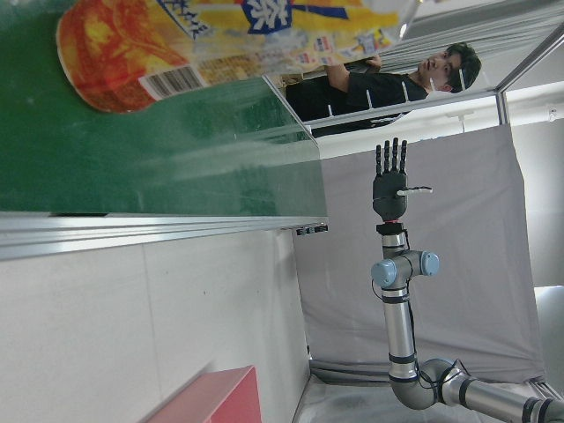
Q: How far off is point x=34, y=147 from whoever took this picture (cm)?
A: Point x=34, y=147 appears at a camera distance of 19.1 cm.
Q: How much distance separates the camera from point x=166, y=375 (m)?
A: The camera is separated from point x=166, y=375 by 0.666 m.
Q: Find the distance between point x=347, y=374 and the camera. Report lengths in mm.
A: Looking through the camera, point x=347, y=374 is about 1755 mm away.
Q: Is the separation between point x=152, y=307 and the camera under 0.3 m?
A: nope
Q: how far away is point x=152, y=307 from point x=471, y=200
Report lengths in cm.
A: Between point x=471, y=200 and point x=152, y=307, the distance is 141.9 cm.
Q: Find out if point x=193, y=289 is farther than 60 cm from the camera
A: yep
